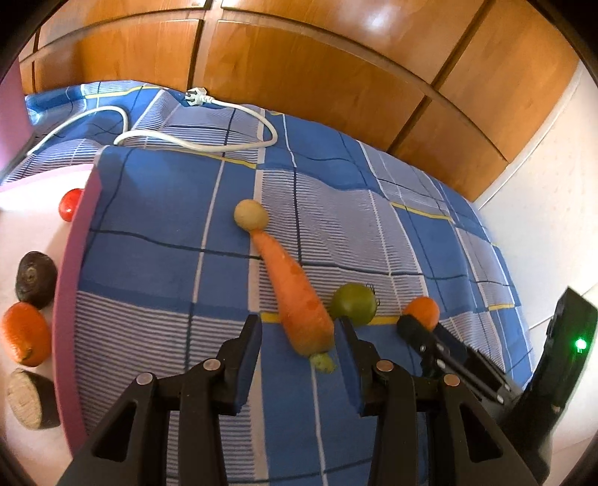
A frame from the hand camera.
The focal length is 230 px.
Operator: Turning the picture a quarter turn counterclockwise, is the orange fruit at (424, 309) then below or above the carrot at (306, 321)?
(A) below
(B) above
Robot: B
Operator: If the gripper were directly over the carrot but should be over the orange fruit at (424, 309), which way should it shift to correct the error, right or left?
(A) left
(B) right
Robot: B
